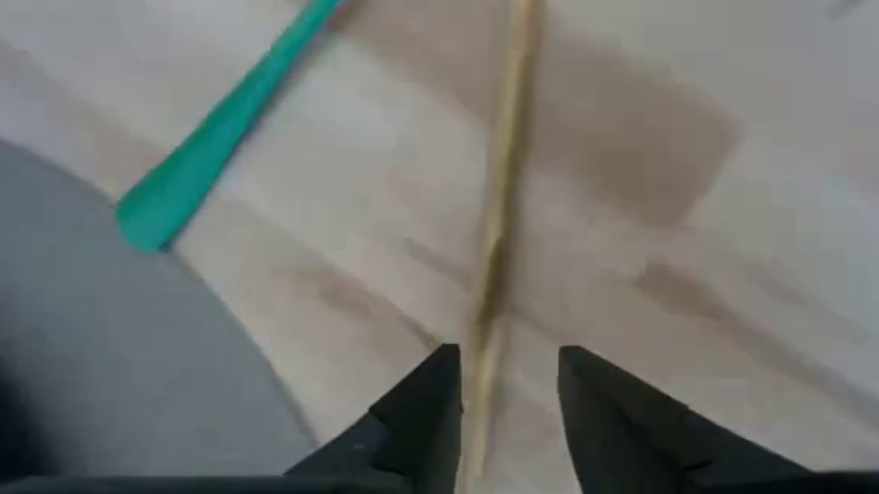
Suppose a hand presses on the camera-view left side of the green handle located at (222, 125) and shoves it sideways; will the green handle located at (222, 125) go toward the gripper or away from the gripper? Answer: toward the gripper
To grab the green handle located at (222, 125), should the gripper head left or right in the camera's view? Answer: left
